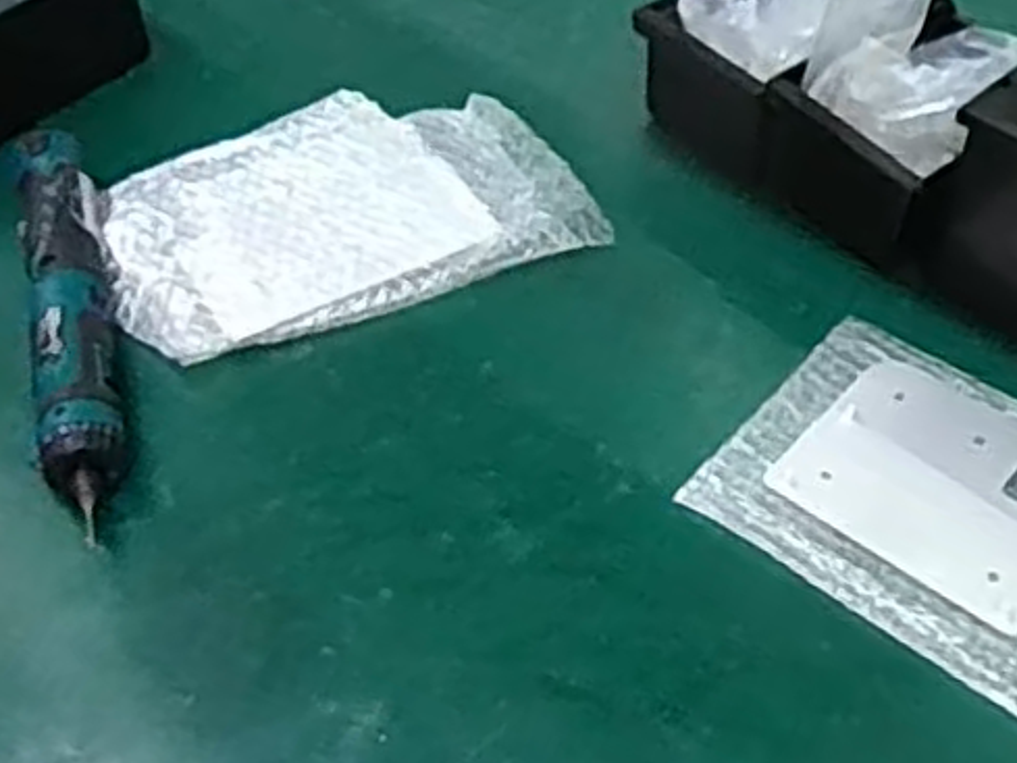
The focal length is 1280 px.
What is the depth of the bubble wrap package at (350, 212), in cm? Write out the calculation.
Edge pixels: (117, 312), (573, 170)
True size across the view ≈ 27.3 cm
Size in the image = √((573 − 117)² + (312 − 170)²) = 478 px
Depth = focal length × true size / size in the image = 1280 × 27.3 / 478 = 73.1 cm
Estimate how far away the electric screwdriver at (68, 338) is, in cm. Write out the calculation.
Edge pixels: (62, 133), (91, 545)
True size across the view ≈ 21.3 cm
Size in the image = √((91 − 62)² + (545 − 133)²) = 413 px
Depth = focal length × true size / size in the image = 1280 × 21.3 / 413 = 66.0 cm
